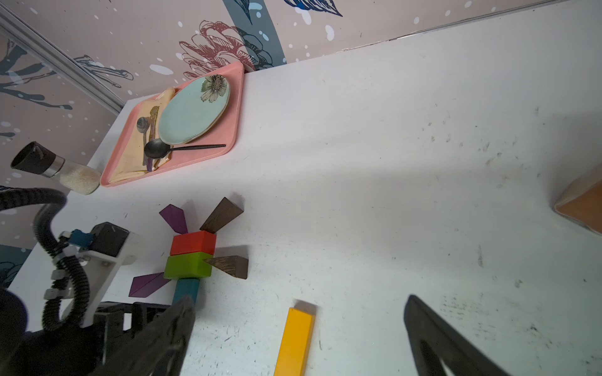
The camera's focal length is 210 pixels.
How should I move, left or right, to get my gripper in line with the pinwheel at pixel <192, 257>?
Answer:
left
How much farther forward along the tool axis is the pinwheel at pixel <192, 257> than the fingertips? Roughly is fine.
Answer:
Approximately 0.17 m.
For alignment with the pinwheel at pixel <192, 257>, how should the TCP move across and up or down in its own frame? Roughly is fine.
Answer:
0.16 m left, 0.14 m down.
